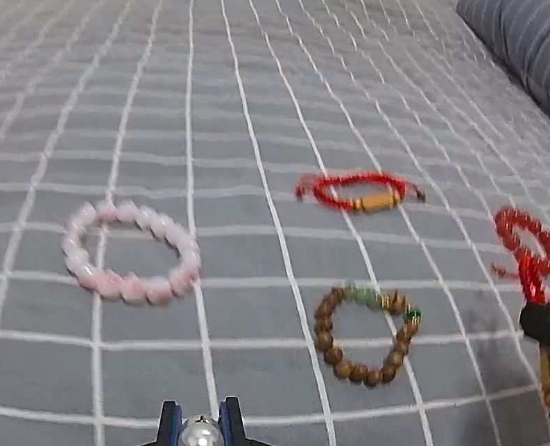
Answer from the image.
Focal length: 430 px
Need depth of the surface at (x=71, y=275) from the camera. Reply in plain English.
Close to 19.6cm.
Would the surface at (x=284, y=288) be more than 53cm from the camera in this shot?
no
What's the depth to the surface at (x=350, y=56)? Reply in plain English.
I'd say 57.9cm.
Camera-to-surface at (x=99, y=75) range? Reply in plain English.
Roughly 38.4cm from the viewpoint.
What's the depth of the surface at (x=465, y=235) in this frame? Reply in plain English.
Roughly 30.2cm from the viewpoint.
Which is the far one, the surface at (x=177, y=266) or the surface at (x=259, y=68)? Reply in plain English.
The farther one is the surface at (x=259, y=68).
